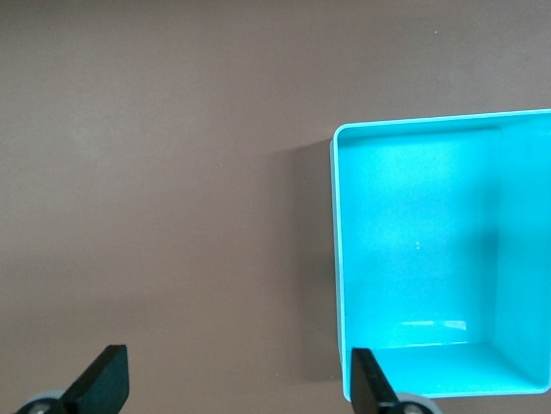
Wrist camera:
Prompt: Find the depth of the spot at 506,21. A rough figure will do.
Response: approximately 0.47 meters

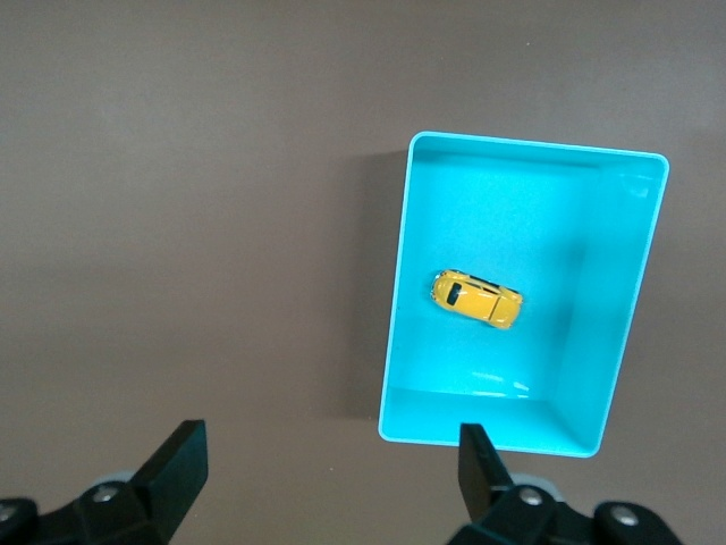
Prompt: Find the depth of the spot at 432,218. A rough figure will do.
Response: approximately 0.51 meters

